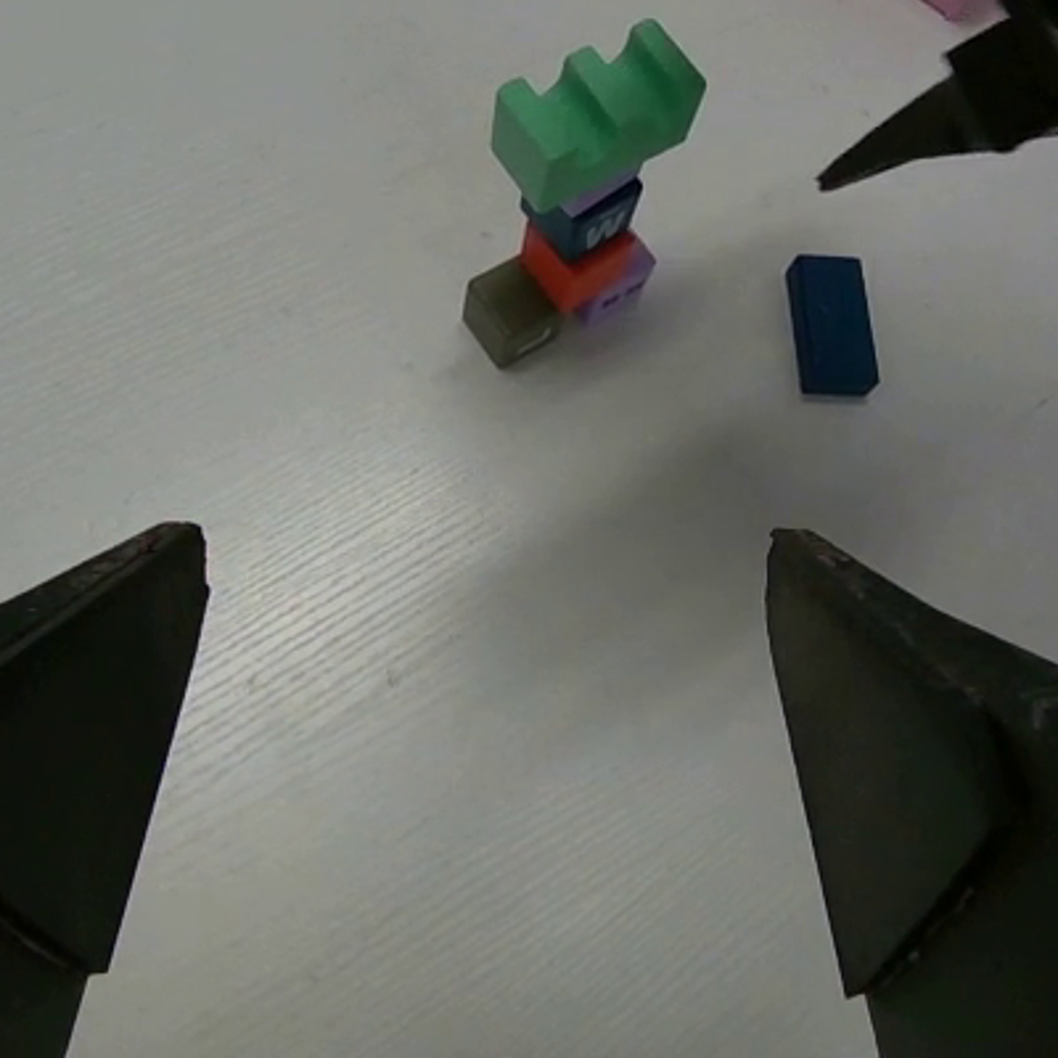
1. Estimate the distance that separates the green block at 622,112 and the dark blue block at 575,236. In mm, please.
They're about 56 mm apart.
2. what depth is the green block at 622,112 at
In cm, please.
31.0 cm or so.
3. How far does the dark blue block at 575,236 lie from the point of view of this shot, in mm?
The dark blue block at 575,236 sits about 356 mm away.
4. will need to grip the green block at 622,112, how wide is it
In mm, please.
I'd say 39 mm.
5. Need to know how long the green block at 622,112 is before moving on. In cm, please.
Around 6.7 cm long.
